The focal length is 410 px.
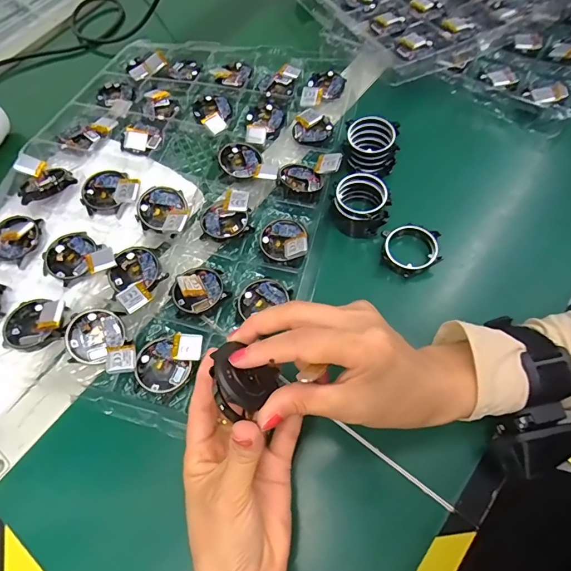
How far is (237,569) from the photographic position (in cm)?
22.1

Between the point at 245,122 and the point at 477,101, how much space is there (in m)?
0.249

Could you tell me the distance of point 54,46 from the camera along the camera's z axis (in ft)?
1.891

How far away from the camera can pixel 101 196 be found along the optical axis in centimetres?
39.0

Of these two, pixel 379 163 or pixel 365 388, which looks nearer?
pixel 365 388

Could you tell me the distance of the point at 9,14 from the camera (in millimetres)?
593

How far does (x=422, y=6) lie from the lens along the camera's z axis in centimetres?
47.9

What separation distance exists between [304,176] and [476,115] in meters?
0.209

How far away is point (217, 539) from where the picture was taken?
22.3 cm

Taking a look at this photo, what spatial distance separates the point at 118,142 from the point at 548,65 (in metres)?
0.472

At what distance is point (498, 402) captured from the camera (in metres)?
0.254

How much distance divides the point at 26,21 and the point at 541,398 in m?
0.776

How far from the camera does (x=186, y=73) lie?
50.2 cm

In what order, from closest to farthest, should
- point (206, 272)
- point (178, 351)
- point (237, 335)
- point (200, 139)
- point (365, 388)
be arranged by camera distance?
point (365, 388) < point (237, 335) < point (178, 351) < point (206, 272) < point (200, 139)

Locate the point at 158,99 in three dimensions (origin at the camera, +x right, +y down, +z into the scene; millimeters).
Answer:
(-144, -211, 463)

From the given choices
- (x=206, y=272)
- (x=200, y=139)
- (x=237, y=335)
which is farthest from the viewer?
(x=200, y=139)

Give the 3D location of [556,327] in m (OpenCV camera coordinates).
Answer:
(0.185, 0.029, 0.279)

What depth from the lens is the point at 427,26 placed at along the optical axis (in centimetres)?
45.6

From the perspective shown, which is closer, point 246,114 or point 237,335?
point 237,335

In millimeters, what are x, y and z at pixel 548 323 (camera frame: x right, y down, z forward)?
(183, 27, 285)

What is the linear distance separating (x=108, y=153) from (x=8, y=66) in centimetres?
30.8

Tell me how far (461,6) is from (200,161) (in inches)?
14.04

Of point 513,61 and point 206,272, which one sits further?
point 513,61
